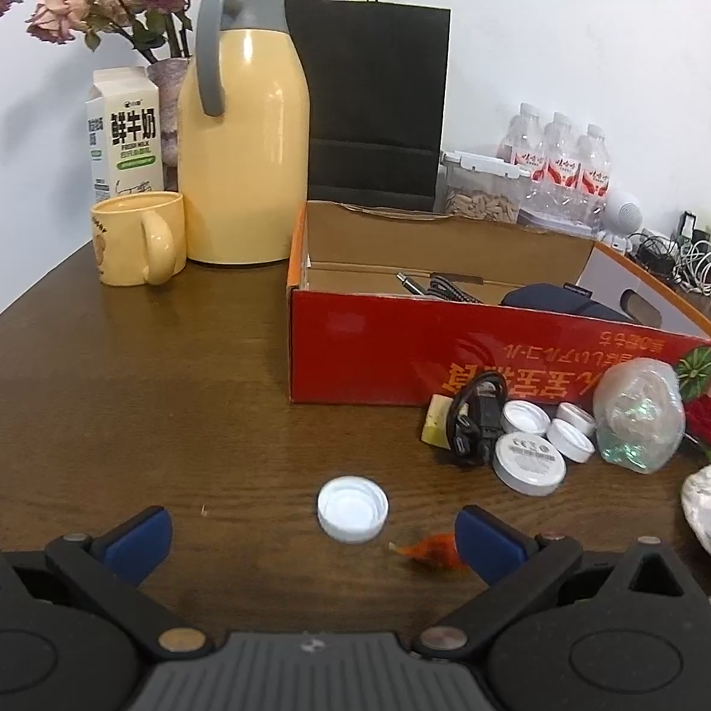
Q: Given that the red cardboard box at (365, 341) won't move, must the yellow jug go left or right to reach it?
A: Right.
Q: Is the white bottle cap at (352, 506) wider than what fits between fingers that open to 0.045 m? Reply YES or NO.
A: NO.
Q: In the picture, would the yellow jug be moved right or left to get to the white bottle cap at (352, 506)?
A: Right.
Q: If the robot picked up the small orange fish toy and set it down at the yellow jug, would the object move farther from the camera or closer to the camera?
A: Farther.
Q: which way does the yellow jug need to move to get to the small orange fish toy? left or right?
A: Right.
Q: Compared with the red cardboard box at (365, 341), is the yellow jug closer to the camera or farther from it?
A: Farther.
